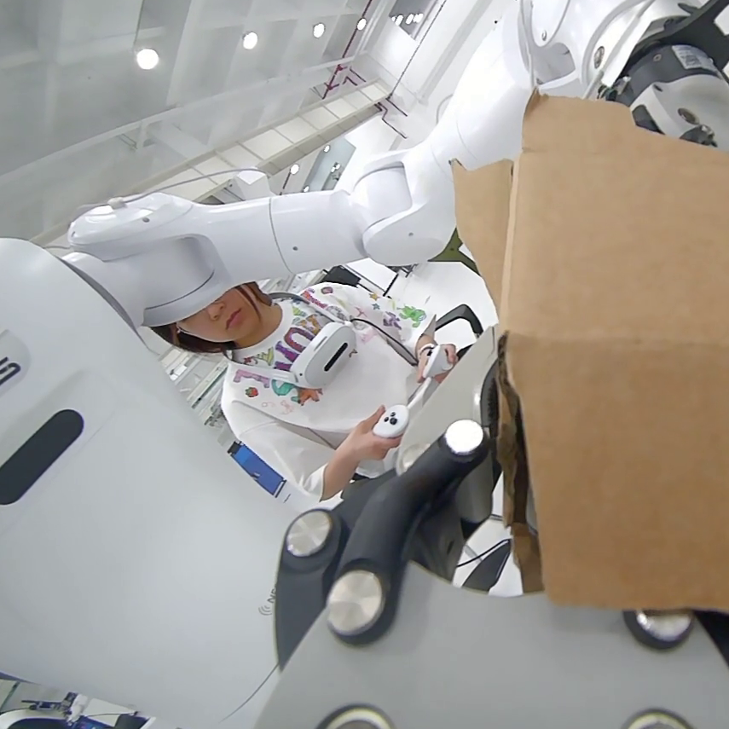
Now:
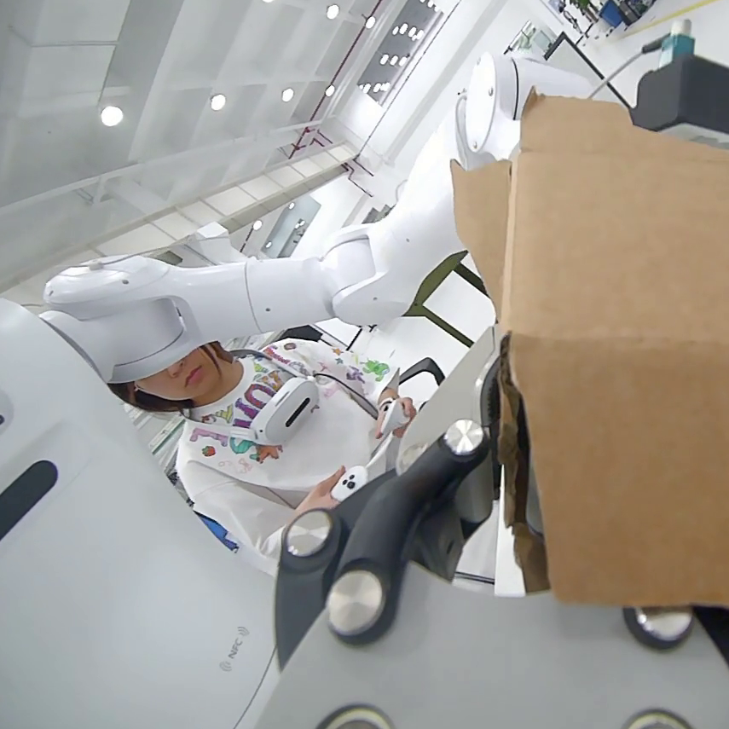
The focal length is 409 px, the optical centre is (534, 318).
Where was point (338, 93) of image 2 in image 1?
[370, 26]
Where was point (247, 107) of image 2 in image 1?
[279, 45]
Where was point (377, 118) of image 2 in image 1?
[410, 53]
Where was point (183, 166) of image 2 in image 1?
[220, 109]
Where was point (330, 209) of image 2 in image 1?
[364, 151]
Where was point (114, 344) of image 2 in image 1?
[143, 285]
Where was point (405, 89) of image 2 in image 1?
[439, 19]
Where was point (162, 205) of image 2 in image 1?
[202, 149]
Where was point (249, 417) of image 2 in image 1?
[289, 360]
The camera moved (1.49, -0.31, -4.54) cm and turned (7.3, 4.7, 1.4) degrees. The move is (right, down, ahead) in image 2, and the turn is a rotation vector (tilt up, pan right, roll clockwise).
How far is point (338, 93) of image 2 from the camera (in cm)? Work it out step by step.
Match in image 1: (370, 26)
Lens distortion: too large to triangulate
Depth by eye: about 570.1 cm
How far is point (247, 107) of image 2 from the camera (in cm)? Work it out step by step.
Match in image 1: (279, 45)
Lens distortion: too large to triangulate
Depth by eye: about 489.7 cm
